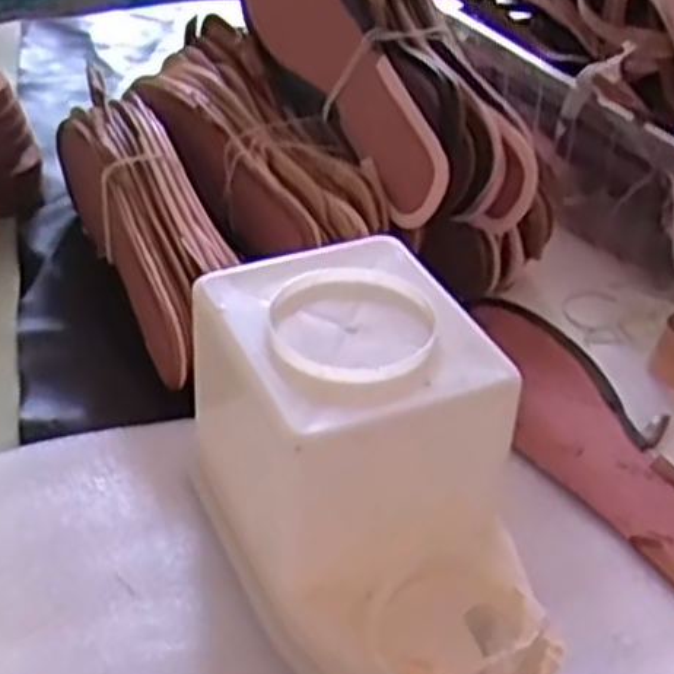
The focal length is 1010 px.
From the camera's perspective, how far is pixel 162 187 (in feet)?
1.88

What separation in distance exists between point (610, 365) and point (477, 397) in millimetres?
209

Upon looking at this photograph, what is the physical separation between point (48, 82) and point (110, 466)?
0.46 meters

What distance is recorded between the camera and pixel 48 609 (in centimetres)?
41.5

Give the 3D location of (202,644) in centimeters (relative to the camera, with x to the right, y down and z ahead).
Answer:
(-5.5, 12.5, 40.5)

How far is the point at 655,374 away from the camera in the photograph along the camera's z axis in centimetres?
55.1

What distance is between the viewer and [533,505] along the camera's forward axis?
47.2 cm

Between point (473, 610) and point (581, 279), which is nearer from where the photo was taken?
point (473, 610)

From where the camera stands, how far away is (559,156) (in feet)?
2.24

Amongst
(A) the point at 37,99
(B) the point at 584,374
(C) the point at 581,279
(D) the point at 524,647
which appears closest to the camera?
(D) the point at 524,647

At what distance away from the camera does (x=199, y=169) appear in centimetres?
62.4

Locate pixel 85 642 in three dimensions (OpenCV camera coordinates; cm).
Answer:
(-10.2, 12.4, 40.2)

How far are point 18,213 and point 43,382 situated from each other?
170mm

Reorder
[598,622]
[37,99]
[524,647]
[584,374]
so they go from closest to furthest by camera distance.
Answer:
[524,647] → [598,622] → [584,374] → [37,99]

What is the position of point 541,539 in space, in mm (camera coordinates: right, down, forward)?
(92, 91, 455)

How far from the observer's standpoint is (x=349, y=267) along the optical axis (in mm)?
425

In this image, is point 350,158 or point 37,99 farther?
point 37,99

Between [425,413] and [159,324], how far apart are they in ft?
0.68

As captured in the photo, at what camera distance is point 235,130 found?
0.61 metres

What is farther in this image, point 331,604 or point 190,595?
point 190,595

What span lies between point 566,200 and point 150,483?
360 millimetres

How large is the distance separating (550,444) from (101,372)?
23.9cm

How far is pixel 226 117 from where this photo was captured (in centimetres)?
61.8
